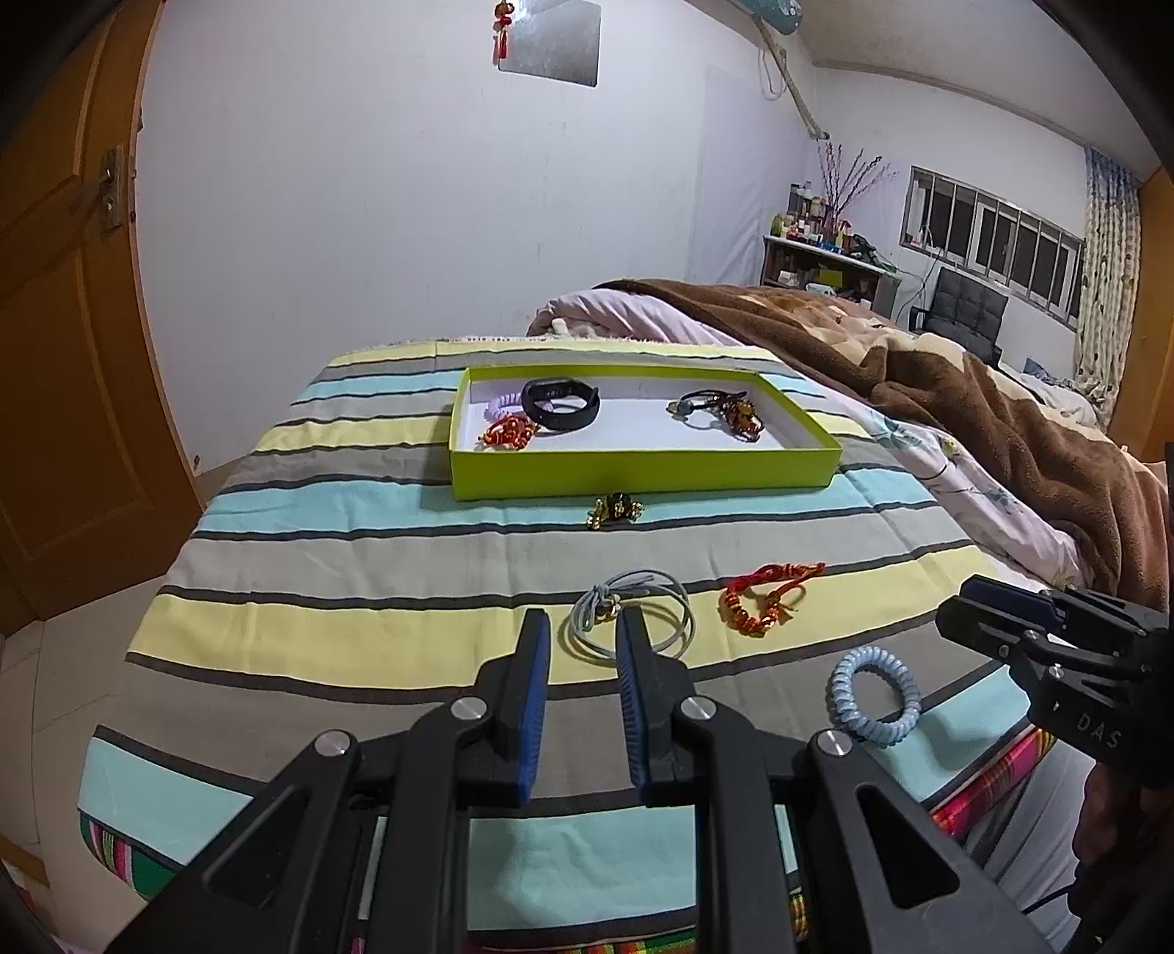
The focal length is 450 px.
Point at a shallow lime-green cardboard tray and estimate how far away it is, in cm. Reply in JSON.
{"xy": [483, 475], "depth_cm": 26.2}
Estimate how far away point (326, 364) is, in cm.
113.9
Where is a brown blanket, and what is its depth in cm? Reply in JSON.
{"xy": [874, 362], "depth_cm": 68.3}
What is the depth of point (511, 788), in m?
0.064
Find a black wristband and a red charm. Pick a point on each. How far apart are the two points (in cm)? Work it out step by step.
Black wristband: pixel (548, 389), depth ≈ 36.1 cm
Red charm: pixel (748, 624), depth ≈ 20.3 cm
Gap in the image plane ≈ 18.6 cm
Depth gap = 36.1 − 20.3 = 15.8 cm
Total distance = √(gap in the image plane² + depth gap²) = √(18.6² + 15.8²) = 24.4 cm
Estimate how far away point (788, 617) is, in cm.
21.1
